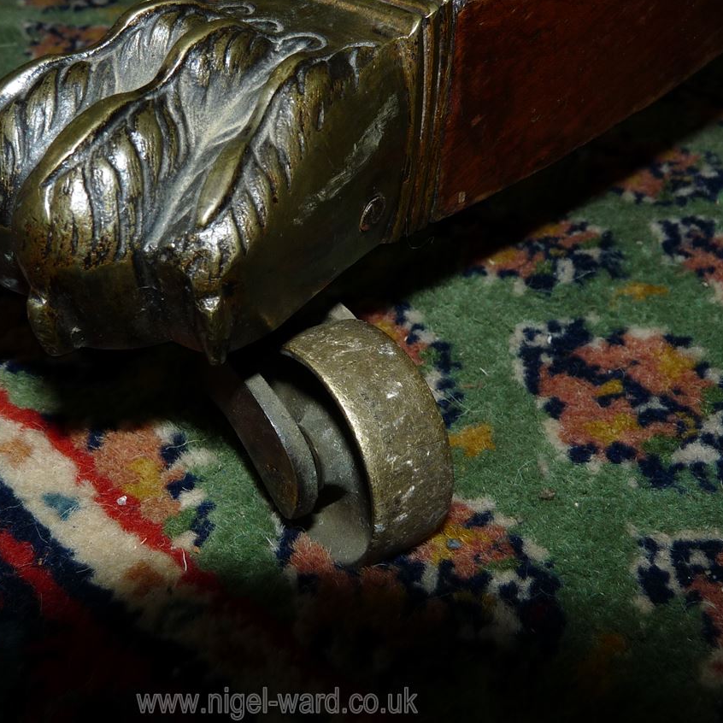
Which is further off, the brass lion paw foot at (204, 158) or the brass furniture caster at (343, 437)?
the brass furniture caster
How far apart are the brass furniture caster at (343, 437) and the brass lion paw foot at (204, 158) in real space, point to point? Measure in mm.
66mm
